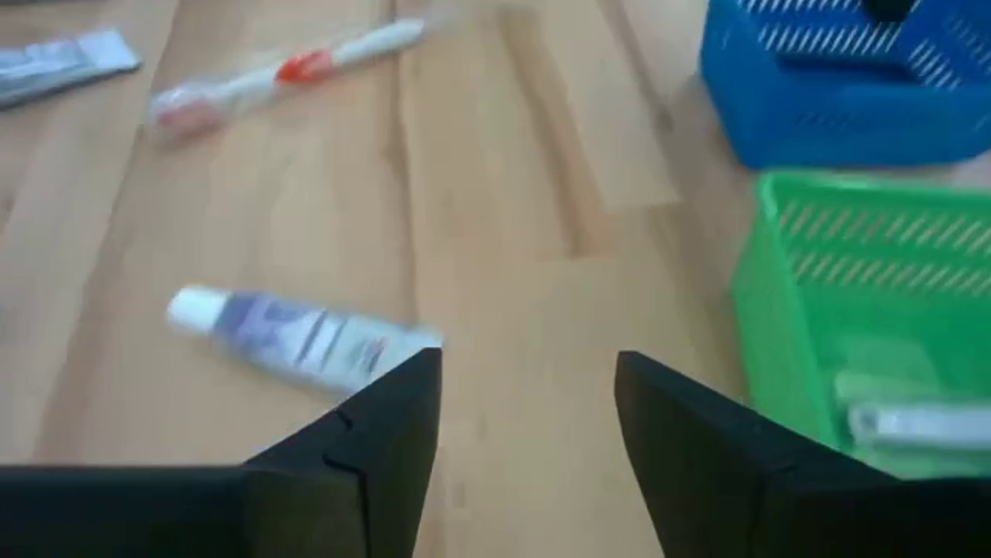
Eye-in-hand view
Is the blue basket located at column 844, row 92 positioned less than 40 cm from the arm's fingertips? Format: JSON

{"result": true}

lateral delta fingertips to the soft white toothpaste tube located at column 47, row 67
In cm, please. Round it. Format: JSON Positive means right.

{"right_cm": -25}

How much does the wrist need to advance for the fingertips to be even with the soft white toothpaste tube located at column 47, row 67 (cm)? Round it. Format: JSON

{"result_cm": 19}

